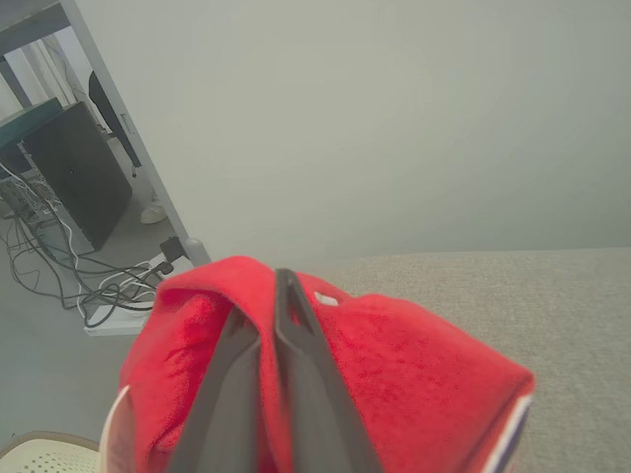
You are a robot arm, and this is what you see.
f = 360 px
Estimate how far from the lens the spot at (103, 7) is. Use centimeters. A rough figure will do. 47 centimeters.
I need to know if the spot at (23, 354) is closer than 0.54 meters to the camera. No.
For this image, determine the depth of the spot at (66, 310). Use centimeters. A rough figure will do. 102 centimeters.
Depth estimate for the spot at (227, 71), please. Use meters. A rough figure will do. 0.51 meters.
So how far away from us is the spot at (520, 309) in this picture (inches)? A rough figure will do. 11 inches.
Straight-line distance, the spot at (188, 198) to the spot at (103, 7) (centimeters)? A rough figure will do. 31 centimeters.
